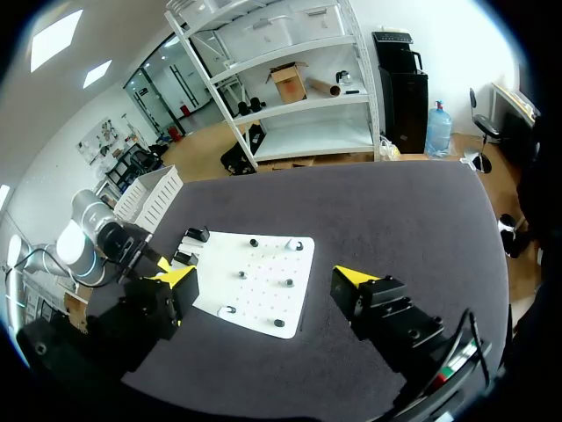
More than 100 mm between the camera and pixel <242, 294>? Yes
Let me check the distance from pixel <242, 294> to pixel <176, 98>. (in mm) About 4338 mm
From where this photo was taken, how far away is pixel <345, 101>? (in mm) About 1017 mm
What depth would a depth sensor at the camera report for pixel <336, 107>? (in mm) About 1514 mm
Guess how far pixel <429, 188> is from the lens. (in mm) About 253 mm
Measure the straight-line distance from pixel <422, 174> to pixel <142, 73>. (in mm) About 4681 mm
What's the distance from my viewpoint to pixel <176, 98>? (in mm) About 3192 mm
